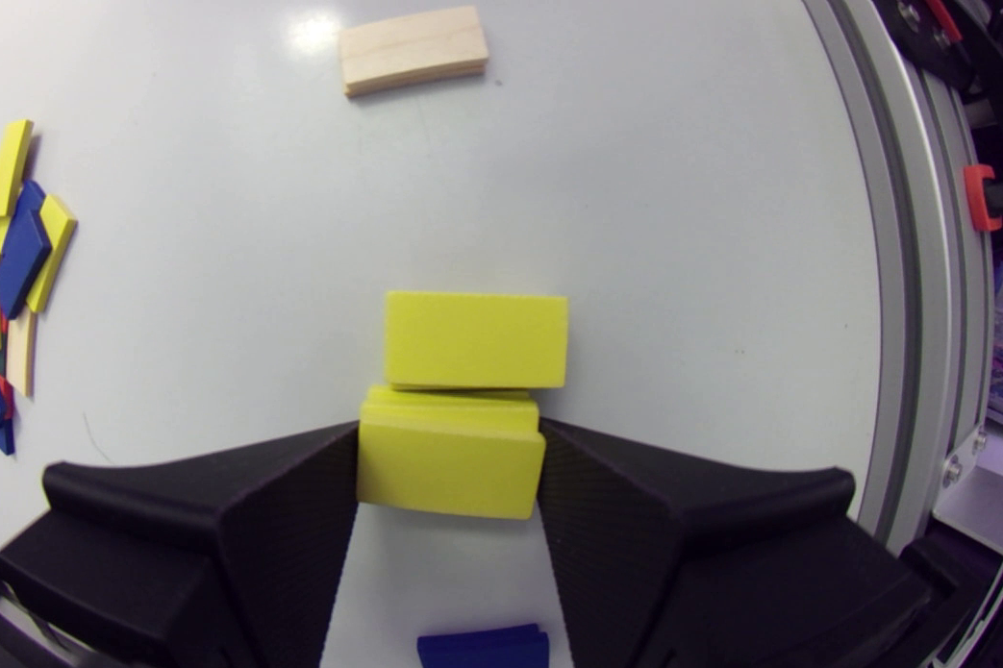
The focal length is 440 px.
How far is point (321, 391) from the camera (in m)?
0.12
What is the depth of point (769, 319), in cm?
11.2
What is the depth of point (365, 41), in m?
0.10
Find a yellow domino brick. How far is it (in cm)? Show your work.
Location: (466, 339)
Opposite edges: (384, 338), (565, 344)
Apparent size = sqrt((565 - 384)^2 + (344 - 338)^2) = 181 px
Real size: about 4.4 cm
Distance = focal length * real size / apparent size = 440 * 4.4 / 181 = 10.7 cm
